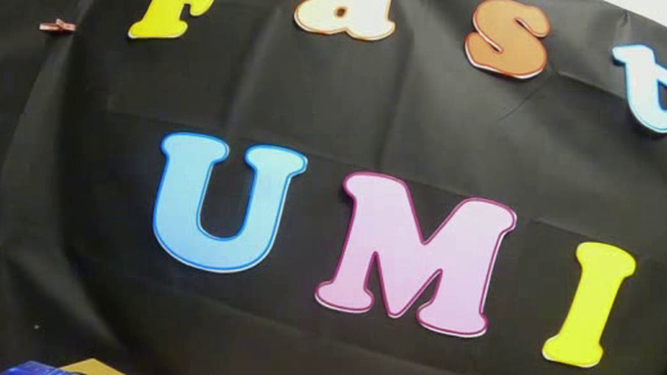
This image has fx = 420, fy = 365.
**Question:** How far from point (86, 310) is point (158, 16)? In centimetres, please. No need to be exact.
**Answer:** The distance is about 99 centimetres.

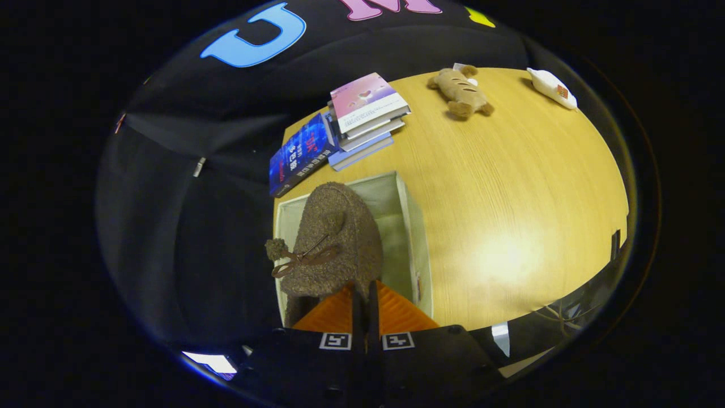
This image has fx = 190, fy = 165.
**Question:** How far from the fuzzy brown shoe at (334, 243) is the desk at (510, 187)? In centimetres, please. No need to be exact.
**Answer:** The distance is about 34 centimetres.

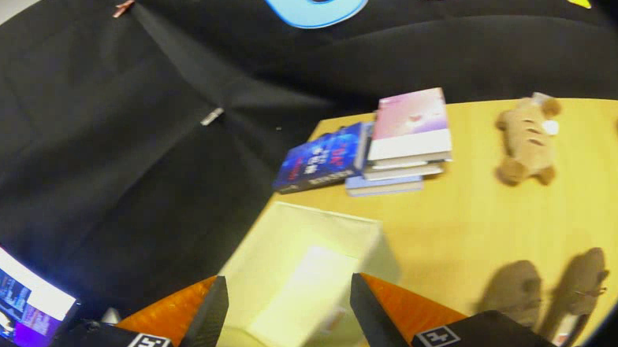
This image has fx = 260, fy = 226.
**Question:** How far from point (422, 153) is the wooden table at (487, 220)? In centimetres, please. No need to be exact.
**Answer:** The distance is about 19 centimetres.

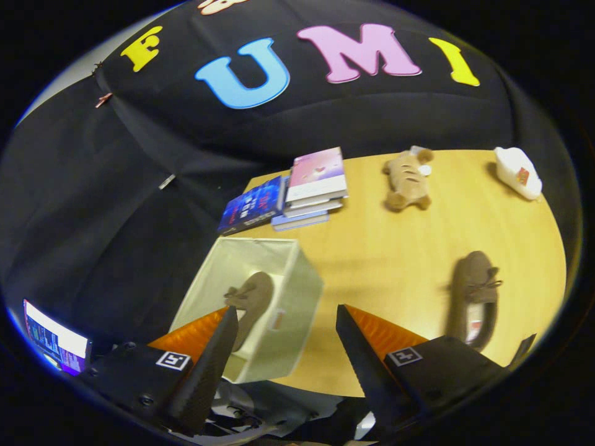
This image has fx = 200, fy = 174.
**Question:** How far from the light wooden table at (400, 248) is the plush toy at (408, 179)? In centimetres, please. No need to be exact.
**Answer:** The distance is about 21 centimetres.

